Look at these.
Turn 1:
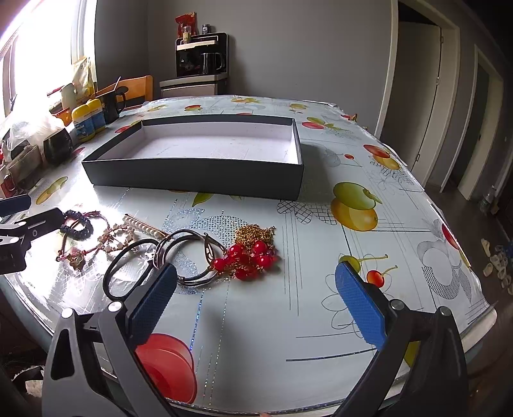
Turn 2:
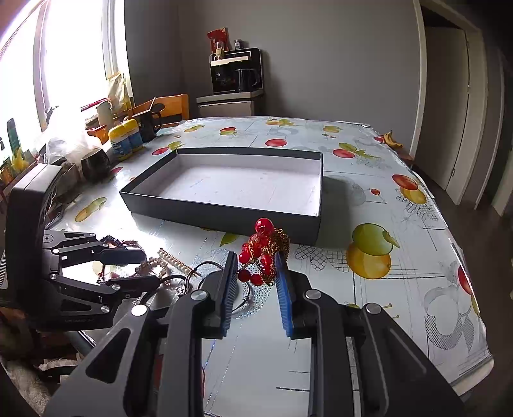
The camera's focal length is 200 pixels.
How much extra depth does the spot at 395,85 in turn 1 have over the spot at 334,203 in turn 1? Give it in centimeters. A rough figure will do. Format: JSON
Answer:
{"value_cm": 105}
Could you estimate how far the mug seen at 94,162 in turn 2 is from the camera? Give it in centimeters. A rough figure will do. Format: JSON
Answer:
{"value_cm": 38}
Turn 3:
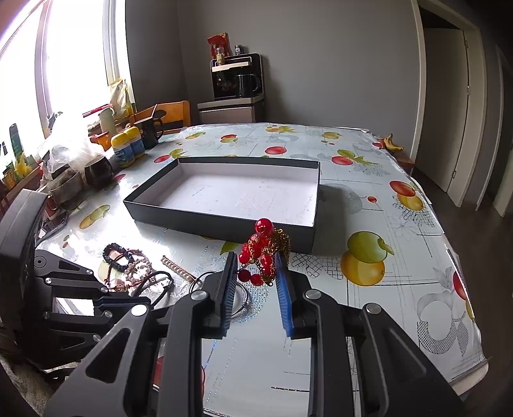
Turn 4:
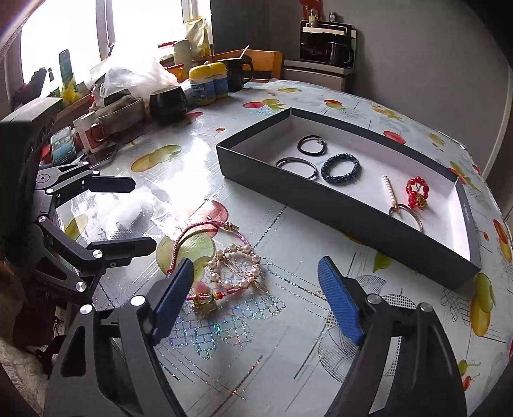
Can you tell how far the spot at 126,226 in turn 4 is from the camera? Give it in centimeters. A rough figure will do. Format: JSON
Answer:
{"value_cm": 18}
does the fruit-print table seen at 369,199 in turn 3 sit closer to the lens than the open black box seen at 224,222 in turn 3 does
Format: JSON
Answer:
{"value": false}
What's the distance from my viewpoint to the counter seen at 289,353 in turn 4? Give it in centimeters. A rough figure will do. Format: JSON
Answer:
{"value_cm": 10}
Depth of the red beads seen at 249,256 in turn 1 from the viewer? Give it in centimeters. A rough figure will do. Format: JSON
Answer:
{"value_cm": 14}
